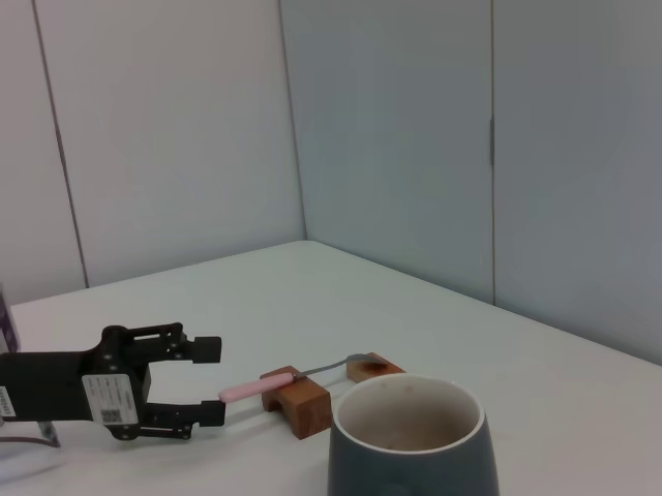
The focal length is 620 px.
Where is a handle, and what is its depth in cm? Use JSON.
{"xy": [253, 388], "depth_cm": 46.8}
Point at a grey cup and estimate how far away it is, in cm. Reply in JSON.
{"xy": [410, 434], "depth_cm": 33.7}
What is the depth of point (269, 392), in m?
0.489
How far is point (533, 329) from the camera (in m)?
0.626
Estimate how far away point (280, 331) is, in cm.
66.6
